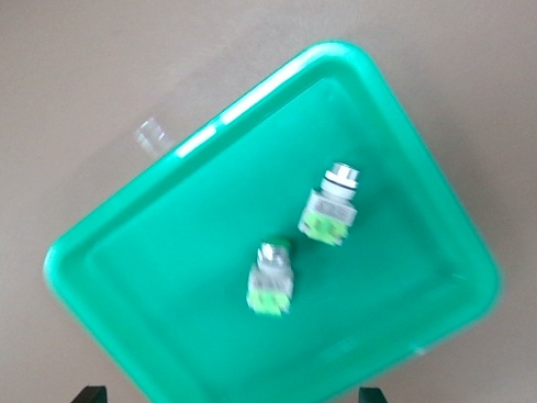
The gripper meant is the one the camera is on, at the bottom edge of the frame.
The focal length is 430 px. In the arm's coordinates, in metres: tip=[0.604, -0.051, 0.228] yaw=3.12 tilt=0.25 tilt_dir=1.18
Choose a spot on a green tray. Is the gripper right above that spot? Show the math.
Green tray: pixel (152, 269)
Going straight down, the gripper lands at: (272, 224)
Error right in the picture ≈ -0.116 m
Error up in the picture ≈ -0.045 m
Picture right, in the arm's axes = (cos(yaw), sin(yaw)) = (cos(3.12), sin(3.12)) = (-1.000, 0.022)
Picture up, in the arm's axes = (-sin(yaw), cos(yaw)) = (-0.022, -1.000)
Move = error right × picture right + error up × picture up = -0.116 × (-1.000, 0.022) + (-0.045) × (-0.022, -1.000) = (0.117, 0.042) m
Target = tip + move = (0.604, -0.051) + (0.117, 0.042) = (0.721, -0.009) m
Distance to move = √(0.117² + 0.042²) = 0.124 m
Lined up (within 0.02 m)? 0.124 ≥ 0.02, so no
